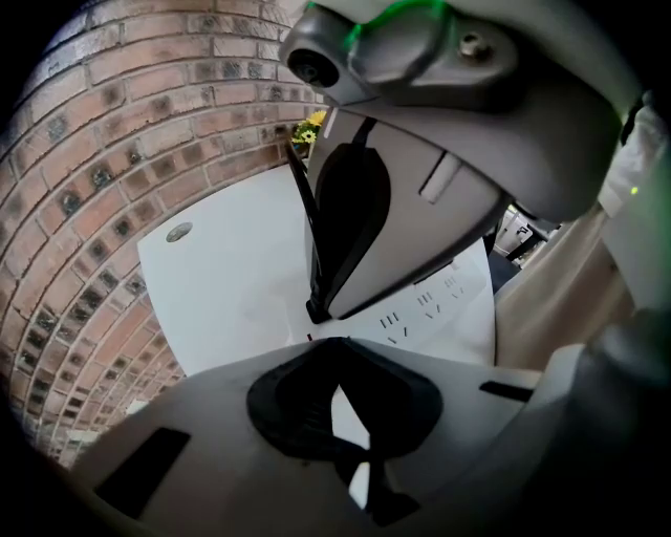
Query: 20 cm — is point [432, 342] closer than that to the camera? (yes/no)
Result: yes
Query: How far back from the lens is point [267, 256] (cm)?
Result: about 20.0 cm
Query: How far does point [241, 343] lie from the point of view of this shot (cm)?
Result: about 12.7 cm
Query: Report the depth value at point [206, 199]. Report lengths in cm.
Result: about 30.2 cm
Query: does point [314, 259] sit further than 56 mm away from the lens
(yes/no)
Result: yes
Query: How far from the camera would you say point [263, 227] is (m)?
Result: about 0.240 m
